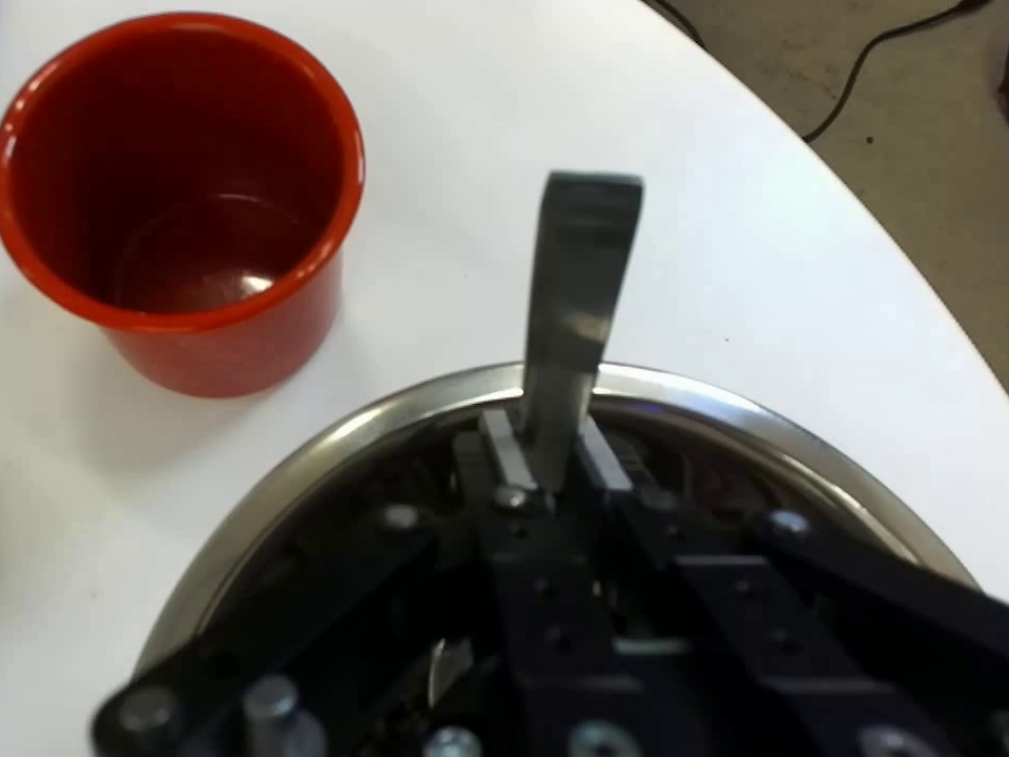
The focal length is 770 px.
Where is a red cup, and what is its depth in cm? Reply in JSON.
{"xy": [179, 150], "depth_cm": 24.5}
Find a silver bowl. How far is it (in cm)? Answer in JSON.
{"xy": [656, 397], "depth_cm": 19.2}
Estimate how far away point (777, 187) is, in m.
0.291
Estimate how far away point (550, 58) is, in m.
0.306
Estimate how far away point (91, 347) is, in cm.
26.3
